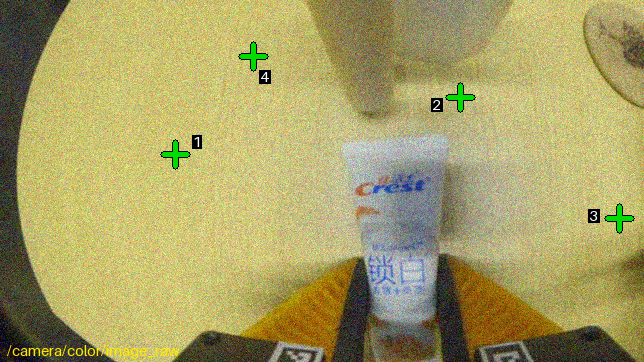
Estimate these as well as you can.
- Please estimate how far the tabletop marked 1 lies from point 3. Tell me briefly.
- Best guess: 0.27 meters.
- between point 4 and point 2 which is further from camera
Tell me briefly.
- Point 4 is more distant.
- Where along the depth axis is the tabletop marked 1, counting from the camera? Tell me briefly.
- Looks like 0.17 meters.
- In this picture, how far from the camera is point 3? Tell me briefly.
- Around 0.11 meters.
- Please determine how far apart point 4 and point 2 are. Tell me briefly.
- I get 0.12 meters.
